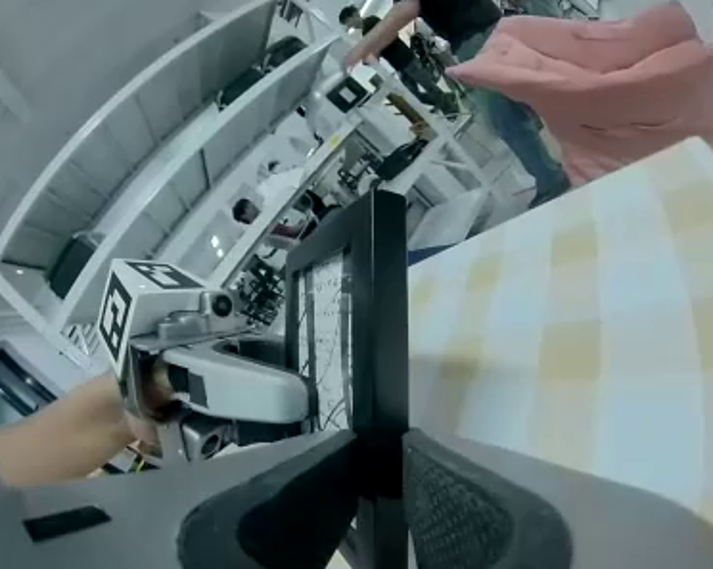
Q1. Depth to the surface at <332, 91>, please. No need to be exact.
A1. Maybe 136 centimetres.

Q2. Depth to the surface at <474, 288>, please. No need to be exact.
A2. Maybe 21 centimetres.

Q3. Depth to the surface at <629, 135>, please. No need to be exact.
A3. Maybe 54 centimetres.

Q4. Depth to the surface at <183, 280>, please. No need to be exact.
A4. Maybe 24 centimetres.

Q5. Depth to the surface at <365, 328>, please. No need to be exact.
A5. Maybe 11 centimetres.

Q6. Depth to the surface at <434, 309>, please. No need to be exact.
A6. Maybe 24 centimetres.

